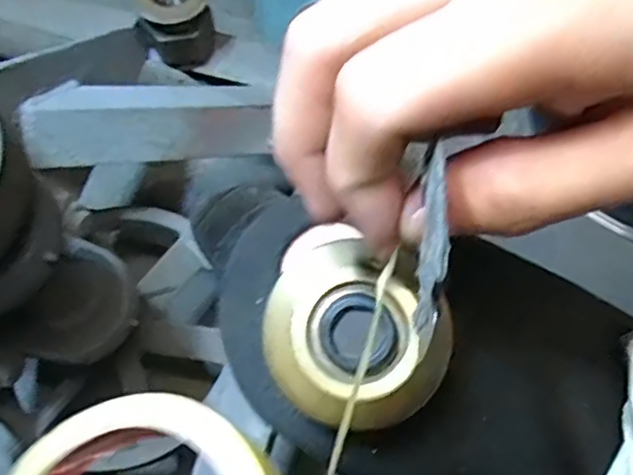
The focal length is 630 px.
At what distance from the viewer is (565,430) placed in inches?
9.77

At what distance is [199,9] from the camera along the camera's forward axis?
0.698 metres

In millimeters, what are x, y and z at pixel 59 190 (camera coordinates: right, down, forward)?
(-268, -49, 653)

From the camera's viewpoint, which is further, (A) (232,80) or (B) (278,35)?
(B) (278,35)

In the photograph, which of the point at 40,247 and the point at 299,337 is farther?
the point at 40,247

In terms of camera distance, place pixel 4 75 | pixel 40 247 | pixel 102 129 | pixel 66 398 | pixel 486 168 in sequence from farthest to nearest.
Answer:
1. pixel 66 398
2. pixel 102 129
3. pixel 4 75
4. pixel 40 247
5. pixel 486 168

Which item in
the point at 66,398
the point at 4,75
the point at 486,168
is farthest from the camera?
the point at 66,398

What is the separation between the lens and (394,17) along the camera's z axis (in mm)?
135

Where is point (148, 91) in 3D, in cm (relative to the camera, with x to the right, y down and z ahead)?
(-18.0, -15.6, 67.3)

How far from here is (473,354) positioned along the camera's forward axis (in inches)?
9.04

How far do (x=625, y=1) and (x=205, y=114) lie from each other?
0.570m

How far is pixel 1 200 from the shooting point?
383 mm

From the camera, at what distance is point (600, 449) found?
0.819ft

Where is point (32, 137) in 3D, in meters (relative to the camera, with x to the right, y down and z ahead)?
(-0.266, -0.094, 0.589)

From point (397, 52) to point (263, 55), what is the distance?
0.670m

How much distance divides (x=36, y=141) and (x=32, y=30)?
0.271m

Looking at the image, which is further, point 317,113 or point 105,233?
point 105,233

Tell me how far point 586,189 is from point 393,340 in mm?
83

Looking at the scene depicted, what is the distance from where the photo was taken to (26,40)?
81.7 centimetres

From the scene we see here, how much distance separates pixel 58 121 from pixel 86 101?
35 mm

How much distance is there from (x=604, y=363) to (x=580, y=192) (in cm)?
14.6

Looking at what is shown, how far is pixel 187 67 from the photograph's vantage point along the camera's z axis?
763 mm

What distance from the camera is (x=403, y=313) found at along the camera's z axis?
20.7cm
